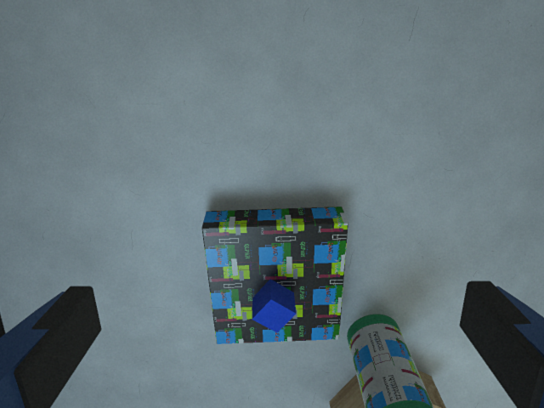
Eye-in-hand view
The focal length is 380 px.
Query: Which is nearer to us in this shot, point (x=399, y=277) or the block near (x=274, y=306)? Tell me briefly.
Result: For point (x=399, y=277) versus the block near (x=274, y=306), closer to the camera is the block near (x=274, y=306).
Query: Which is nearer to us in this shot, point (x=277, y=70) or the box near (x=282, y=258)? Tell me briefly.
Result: For point (x=277, y=70) versus the box near (x=282, y=258), closer to the camera is point (x=277, y=70).
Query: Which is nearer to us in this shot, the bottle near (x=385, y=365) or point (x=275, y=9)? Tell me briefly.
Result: For the bottle near (x=385, y=365) versus point (x=275, y=9), closer to the camera is point (x=275, y=9).
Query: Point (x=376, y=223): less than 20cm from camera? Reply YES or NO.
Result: NO
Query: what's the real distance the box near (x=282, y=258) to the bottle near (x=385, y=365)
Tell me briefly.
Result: Measured in 3D, the distance from the box near (x=282, y=258) to the bottle near (x=385, y=365) is 15.2cm.
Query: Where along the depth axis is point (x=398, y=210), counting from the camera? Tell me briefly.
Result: Measured from the camera, point (x=398, y=210) is 37.9cm away.
